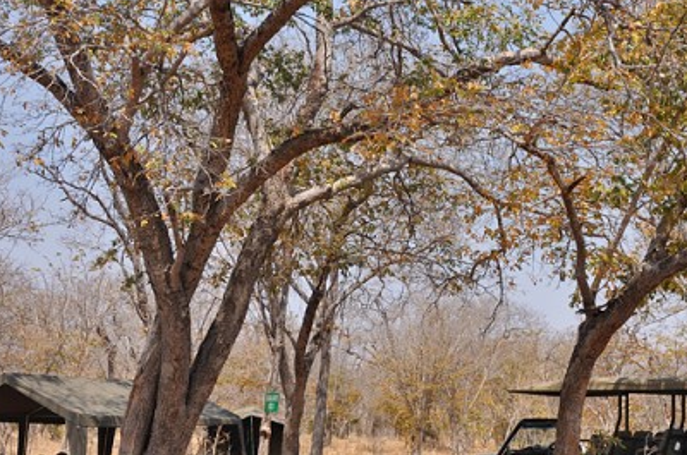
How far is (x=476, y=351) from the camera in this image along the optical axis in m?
44.5

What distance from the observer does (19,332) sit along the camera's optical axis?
3011cm

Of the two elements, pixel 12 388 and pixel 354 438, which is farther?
pixel 354 438

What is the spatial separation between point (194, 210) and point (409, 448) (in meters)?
28.7

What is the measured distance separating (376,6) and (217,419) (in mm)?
7859

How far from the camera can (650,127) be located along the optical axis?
10864mm

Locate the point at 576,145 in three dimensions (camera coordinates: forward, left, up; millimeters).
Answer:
(11473, -2446, 870)

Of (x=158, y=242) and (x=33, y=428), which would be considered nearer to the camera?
(x=158, y=242)

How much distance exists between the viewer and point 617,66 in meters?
9.66

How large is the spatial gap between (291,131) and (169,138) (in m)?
2.29

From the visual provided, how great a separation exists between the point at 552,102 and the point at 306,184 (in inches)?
203

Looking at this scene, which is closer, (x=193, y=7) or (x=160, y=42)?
(x=160, y=42)

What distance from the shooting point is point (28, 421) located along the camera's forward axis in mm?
18814

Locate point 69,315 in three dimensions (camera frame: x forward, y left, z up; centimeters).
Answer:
(4060, 973, -313)

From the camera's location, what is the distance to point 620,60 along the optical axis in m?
10.4

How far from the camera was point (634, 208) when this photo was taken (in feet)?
39.8

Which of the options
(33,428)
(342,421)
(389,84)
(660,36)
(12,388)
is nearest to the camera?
(660,36)

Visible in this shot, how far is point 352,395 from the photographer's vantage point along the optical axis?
159 ft

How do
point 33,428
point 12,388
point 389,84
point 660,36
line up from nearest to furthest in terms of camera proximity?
1. point 660,36
2. point 389,84
3. point 12,388
4. point 33,428

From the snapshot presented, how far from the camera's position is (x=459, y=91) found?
448 inches

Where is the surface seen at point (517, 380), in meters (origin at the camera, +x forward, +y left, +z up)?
(44.17, -7.03, -6.18)

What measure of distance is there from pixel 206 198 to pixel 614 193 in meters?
5.14

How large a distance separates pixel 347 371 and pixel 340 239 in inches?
1578
